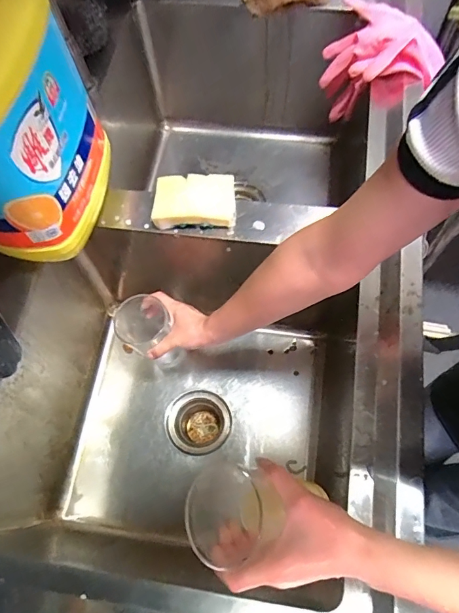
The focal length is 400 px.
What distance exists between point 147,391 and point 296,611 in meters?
0.45

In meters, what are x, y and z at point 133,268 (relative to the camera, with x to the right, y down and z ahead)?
(-0.176, -0.058, 0.751)

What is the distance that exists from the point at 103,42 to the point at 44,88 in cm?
39.8

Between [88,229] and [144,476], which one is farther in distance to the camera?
[144,476]

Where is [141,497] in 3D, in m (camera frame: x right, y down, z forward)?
(-0.146, 0.323, 0.626)

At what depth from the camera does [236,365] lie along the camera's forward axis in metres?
0.75

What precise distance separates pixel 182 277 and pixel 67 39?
15.11 inches

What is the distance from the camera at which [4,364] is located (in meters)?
0.42

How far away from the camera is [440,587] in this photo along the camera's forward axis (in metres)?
0.27

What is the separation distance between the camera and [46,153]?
1.415ft

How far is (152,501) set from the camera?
2.041ft

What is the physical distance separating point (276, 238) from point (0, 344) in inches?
14.00

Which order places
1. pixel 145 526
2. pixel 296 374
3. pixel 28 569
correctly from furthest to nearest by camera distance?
pixel 296 374, pixel 145 526, pixel 28 569

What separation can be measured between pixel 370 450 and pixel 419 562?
0.14 m

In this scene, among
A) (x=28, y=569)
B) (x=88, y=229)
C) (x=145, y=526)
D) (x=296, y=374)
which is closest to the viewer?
(x=28, y=569)

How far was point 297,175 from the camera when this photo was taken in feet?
3.04

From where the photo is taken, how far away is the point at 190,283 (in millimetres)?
785

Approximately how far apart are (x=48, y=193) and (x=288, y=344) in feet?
1.53

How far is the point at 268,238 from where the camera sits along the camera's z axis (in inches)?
21.59

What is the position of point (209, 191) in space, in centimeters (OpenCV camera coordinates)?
(-2.8, -14.3, 56.4)

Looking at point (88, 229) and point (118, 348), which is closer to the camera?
point (88, 229)

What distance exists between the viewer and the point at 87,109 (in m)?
0.50

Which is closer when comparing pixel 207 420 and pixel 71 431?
pixel 71 431
